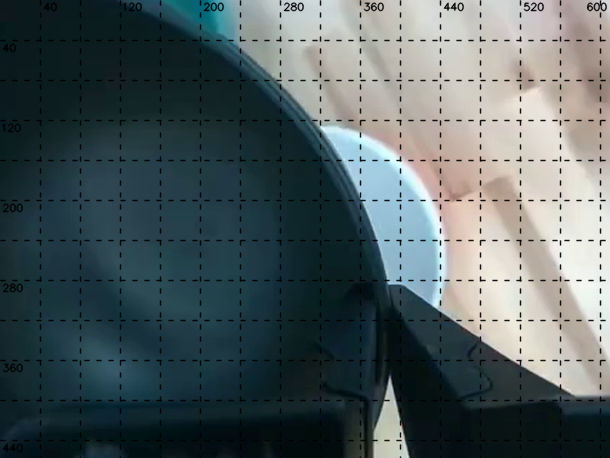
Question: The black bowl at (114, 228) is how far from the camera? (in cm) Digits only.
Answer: 15.0

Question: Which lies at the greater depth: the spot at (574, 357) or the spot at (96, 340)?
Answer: spot at (574, 357)

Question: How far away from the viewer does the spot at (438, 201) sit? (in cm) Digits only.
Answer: 32.9

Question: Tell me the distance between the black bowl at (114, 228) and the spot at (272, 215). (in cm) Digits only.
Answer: 5.3

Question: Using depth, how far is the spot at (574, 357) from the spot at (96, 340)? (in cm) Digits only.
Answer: 31.4

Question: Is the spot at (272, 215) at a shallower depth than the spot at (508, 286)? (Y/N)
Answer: Y

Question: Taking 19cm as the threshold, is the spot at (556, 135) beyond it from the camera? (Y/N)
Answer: Y

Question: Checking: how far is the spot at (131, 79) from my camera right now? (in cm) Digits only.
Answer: 12.6

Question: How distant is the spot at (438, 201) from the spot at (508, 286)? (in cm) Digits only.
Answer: 8.1

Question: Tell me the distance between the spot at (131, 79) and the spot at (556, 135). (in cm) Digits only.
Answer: 27.6

